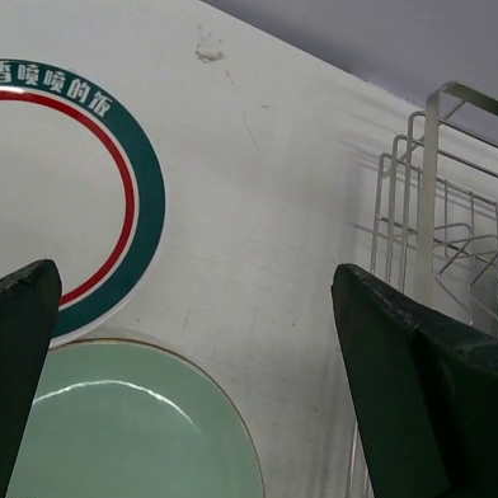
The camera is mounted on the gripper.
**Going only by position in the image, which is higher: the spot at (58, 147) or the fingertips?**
The spot at (58, 147)

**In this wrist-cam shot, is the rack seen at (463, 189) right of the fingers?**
Yes

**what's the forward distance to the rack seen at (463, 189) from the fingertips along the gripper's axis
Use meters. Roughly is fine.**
0.24 m

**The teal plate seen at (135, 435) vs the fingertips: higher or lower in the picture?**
Lower

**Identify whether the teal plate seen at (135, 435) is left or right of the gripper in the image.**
Left

